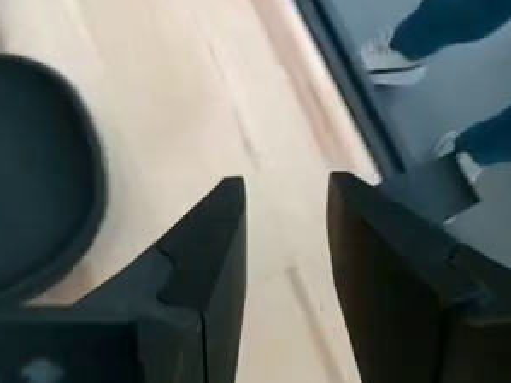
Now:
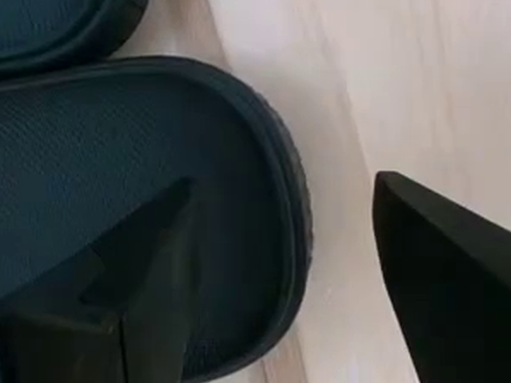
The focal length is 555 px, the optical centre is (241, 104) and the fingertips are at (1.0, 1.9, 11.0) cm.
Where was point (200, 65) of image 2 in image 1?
[28, 60]
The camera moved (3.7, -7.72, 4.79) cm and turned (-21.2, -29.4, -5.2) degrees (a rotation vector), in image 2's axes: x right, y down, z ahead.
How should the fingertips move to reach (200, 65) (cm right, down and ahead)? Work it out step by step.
Match in image 1: (28, 60)
Lens distortion: small
Without the rotation = (28, 60) rotated by (21.2, 29.4, 5.2) degrees = (335, -166)
Disparity in y = -166 - 65 = -231 px
Pixels from centre = -166 - 104 = -270 px
Depth = (focal length * move down - pixels from centre * move ahead) / disparity = (555 * (-7.72) - (-270) * 4.79) / (-231) = (-4284.6 - (-1293.3)) / (-231) = -2991.3 / (-231) = 12.9 cm
Right of the camera = (x - centre x) * depth / focal length = (200 - 241) * 12.9 / 555 = -1.0 cm
Down from the camera = (y - centre y) * depth / focal length = (65 - 104) * 12.9 / 555 = -0.9 cm
From the fingertips = (right, down, depth) - fingertips = (-1.0, -0.9, 12.9) - (1.0, 1.9, 11.0) = (-2.0, -2.8, 1.9) cm
If I closed now, would that point be between the fingertips? no
